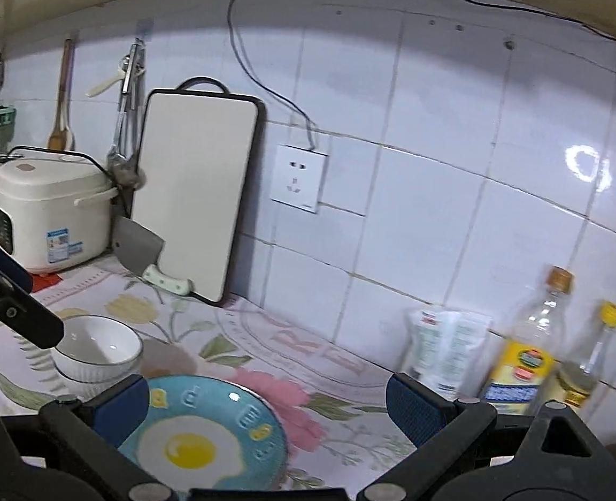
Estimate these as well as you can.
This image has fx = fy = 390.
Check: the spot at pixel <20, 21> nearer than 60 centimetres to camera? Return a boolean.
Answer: False
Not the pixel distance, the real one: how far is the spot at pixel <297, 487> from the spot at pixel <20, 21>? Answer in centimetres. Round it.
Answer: Estimated: 133 centimetres.
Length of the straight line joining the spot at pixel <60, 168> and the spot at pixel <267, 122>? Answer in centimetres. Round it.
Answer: 42 centimetres or so.
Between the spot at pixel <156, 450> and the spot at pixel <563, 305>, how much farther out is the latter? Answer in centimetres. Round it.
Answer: My estimate is 8 centimetres.
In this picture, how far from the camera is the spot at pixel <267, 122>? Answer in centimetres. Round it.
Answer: Its depth is about 63 centimetres.
